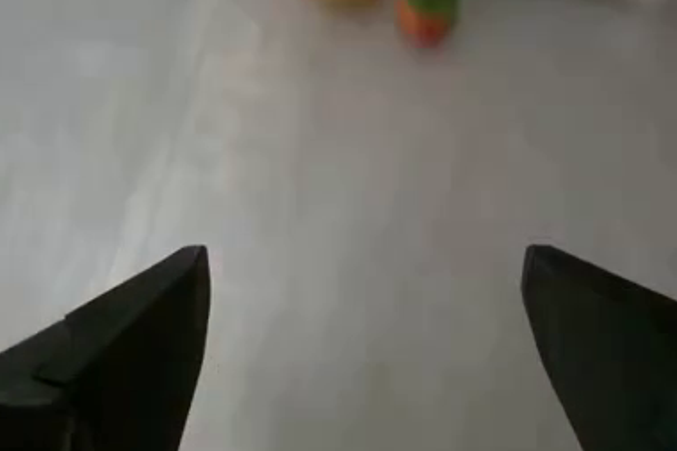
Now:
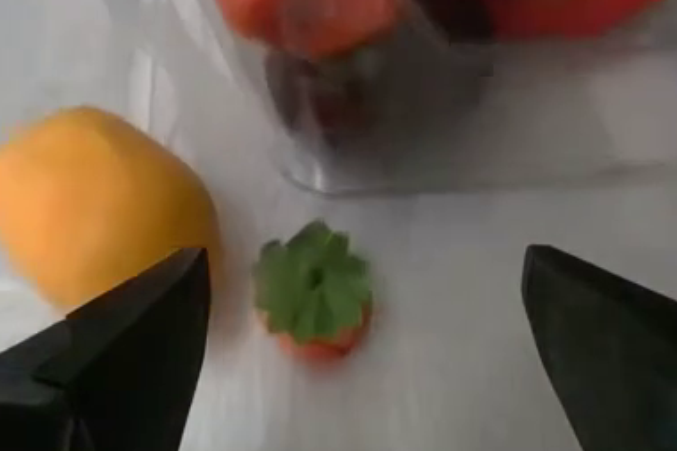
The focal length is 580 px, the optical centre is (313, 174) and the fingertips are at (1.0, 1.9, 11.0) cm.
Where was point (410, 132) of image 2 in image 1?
out of view
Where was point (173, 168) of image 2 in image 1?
out of view
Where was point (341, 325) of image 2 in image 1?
[440, 10]
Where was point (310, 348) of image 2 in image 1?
[417, 29]
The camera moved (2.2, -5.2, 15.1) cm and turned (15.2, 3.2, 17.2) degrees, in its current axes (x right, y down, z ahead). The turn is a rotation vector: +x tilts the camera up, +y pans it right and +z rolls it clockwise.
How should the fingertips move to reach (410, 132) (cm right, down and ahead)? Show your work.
Same point in image 1: out of view, so can't triangulate
Depth ≈ 18.6 cm
Right of the camera = (x - centre x) · depth / focal length = (410 - 313) · 18.6 / 580 = 3.1 cm
Down from the camera = (y - centre y) · depth / focal length = (132 - 174) · 18.6 / 580 = -1.3 cm
From the fingertips = (right, down, depth) - fingertips = (3.1, -1.3, 18.6) - (1.0, 1.9, 11.0) = (2.1, -3.2, 7.6) cm
Is that point where the fingertips would close? no
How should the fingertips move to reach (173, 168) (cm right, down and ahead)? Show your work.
Same point in image 1: out of view, so can't triangulate
Depth ≈ 15.0 cm
Right of the camera = (x - centre x) · depth / focal length = (173 - 313) · 15.0 / 580 = -3.6 cm
Down from the camera = (y - centre y) · depth / focal length = (168 - 174) · 15.0 / 580 = -0.2 cm
From the fingertips = (right, down, depth) - fingertips = (-3.6, -0.2, 15.0) - (1.0, 1.9, 11.0) = (-4.6, -2.1, 4.0) cm
Is that point where the fingertips would close? no
